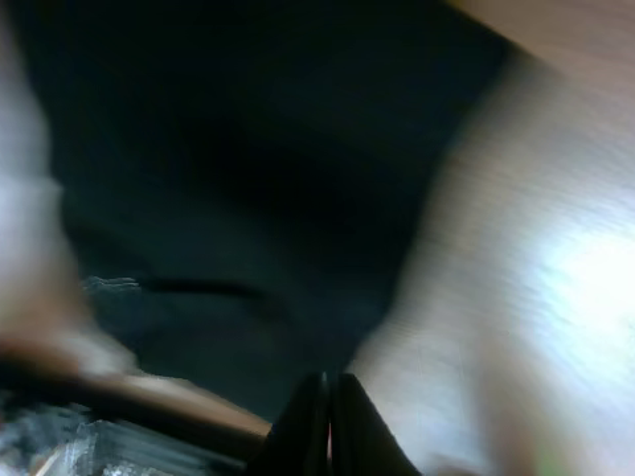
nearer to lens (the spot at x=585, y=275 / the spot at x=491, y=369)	the spot at x=585, y=275
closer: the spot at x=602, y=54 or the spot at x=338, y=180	the spot at x=602, y=54
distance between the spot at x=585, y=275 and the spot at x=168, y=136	8.0 in
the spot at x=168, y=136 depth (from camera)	7.8 in
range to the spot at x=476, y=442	10.9 in
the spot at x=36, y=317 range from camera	11.7 in
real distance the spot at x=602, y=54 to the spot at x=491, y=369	6.5 in
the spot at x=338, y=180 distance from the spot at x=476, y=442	8.0 in
